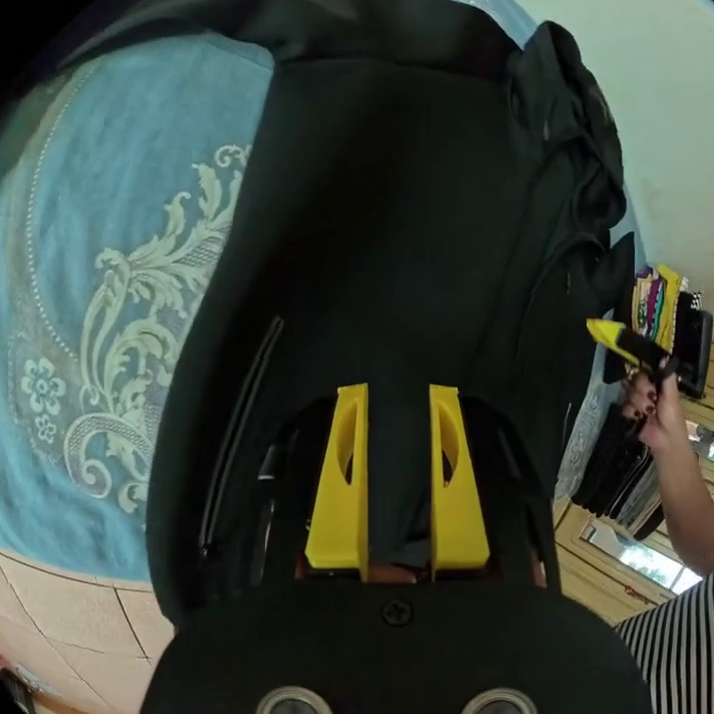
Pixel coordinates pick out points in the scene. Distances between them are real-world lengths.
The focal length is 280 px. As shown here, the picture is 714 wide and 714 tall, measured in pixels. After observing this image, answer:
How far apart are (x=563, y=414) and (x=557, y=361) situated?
118 mm

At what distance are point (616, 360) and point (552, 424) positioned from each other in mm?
393

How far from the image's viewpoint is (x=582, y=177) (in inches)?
11.31

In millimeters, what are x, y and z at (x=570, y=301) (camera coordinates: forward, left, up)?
(370, -336, 102)

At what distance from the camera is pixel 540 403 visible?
37.3 centimetres

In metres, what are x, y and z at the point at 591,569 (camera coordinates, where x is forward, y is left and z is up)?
(1.052, -1.501, -1.336)

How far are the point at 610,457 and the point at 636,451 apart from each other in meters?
0.101

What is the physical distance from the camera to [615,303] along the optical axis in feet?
1.552

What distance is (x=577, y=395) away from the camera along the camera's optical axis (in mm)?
428

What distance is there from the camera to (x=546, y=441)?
15.72 inches

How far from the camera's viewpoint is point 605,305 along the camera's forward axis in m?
0.418

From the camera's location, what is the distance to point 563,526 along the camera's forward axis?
1322 mm

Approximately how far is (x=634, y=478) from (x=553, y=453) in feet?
2.110

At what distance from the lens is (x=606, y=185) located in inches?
12.25

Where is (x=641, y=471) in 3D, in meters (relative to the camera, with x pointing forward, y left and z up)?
(0.581, -0.953, -0.350)

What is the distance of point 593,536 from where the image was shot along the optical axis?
114.9 cm
